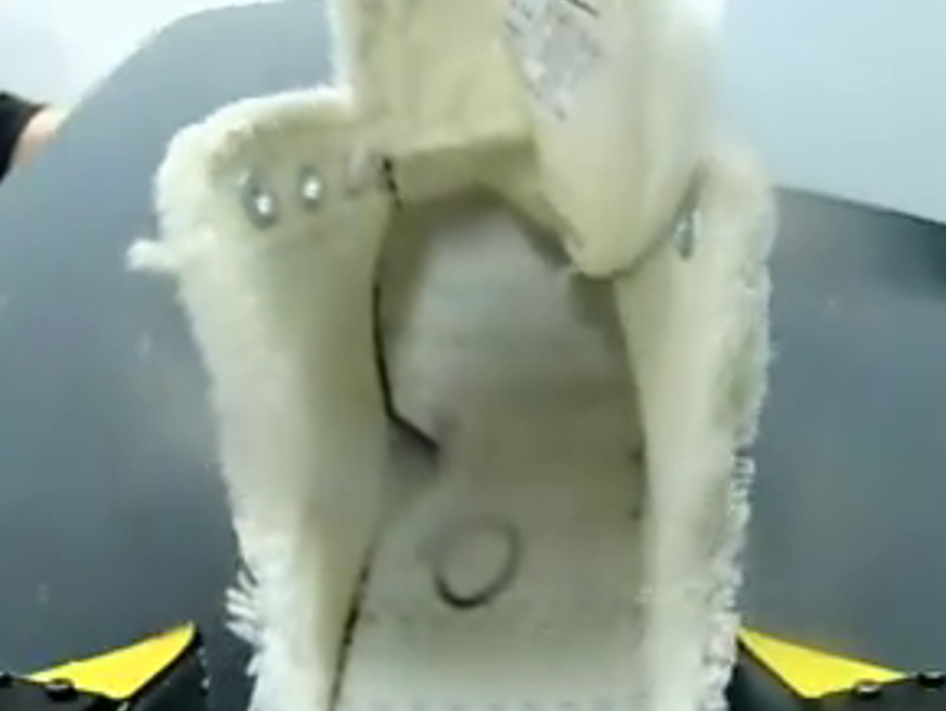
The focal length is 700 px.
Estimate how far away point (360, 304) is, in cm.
15.6
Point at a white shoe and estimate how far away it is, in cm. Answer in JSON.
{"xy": [474, 265], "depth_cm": 23.9}
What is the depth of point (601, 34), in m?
0.117
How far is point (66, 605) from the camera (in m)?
0.143
